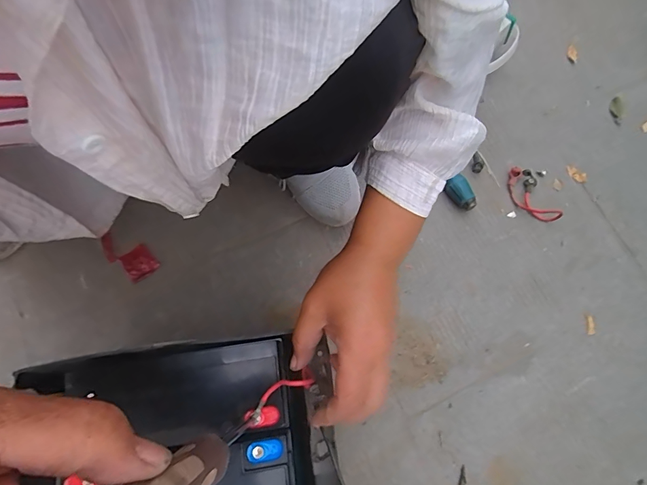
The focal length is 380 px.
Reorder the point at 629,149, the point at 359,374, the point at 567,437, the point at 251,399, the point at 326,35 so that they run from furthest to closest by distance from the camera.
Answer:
the point at 629,149 → the point at 567,437 → the point at 251,399 → the point at 359,374 → the point at 326,35

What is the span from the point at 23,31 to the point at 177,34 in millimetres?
50

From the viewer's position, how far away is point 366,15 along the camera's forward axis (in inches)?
6.14

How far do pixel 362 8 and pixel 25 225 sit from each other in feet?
1.18

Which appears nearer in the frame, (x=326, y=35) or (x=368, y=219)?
(x=326, y=35)

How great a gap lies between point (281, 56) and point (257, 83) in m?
0.01

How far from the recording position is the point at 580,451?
1.505 ft

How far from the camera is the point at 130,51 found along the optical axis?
0.582 feet

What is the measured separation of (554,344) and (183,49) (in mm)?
560

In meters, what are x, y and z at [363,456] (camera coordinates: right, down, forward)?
(0.052, 0.268, 0.475)

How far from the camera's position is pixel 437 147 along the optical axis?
0.919 ft

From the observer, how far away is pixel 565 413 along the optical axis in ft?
1.54

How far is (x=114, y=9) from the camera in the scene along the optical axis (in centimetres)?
15.9

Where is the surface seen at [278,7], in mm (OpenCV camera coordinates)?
(-17, -92, 153)

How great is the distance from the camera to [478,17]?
0.753 feet

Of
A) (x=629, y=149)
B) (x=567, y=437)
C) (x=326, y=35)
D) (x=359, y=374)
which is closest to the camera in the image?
(x=326, y=35)

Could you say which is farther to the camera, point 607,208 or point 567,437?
point 607,208

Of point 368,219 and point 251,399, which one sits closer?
point 368,219

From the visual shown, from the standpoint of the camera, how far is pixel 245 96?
0.566 ft

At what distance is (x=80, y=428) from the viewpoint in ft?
0.45

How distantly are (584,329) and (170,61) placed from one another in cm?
59.2

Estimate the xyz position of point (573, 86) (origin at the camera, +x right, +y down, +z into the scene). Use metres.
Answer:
(0.527, -0.328, 0.748)

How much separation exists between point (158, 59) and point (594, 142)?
76.6 centimetres
